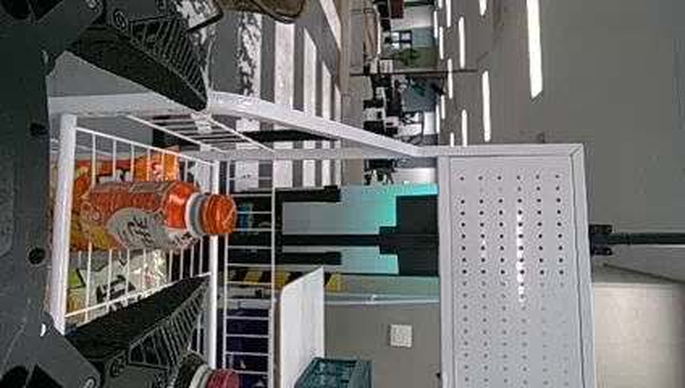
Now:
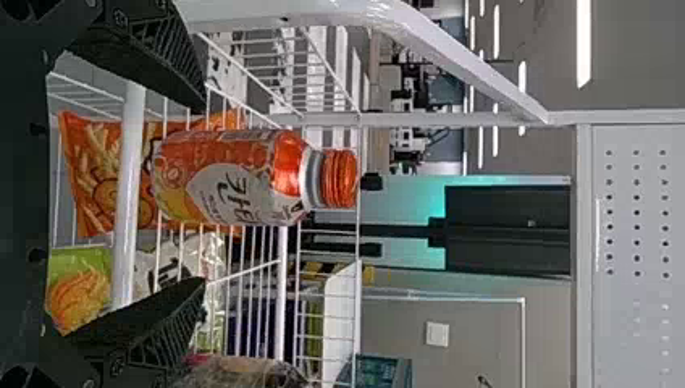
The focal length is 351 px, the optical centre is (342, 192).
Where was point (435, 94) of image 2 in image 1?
[407, 102]
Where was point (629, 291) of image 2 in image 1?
[478, 286]
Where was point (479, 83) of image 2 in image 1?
[335, 136]
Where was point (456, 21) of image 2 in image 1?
[426, 32]
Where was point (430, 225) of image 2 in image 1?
[381, 234]
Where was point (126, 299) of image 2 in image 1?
[60, 305]
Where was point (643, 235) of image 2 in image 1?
[487, 242]
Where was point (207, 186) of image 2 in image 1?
[120, 224]
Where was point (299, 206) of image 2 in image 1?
[187, 235]
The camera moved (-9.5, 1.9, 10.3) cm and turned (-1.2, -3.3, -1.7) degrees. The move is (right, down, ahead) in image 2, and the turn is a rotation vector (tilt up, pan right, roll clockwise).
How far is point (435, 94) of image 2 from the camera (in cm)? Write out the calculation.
Same point in image 1: (407, 102)
Lens distortion: small
With the camera's turn undone = (407, 102) rotated by (1.2, 3.3, 1.7) degrees = (431, 95)
Parallax in x = 431 - 435 = -4 px, too small to triangulate
Estimated depth: about 823.3 cm
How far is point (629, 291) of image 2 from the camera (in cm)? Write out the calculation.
Same point in image 1: (478, 286)
Lens distortion: small
With the camera's turn undone = (478, 286) rotated by (1.2, 3.3, 1.7) degrees = (498, 285)
Parallax in x = 498 - 629 = -131 px
Pixels from centre = 498 - 342 = 156 px
Depth = (focal length * move right - pixels from centre * move ahead) / parallax = (351 * (-9.5) - 156 * 10.3) / (-131) = (-3334.5 - 1606.8) / (-131) = -4941.3 / (-131) = 37.7 cm
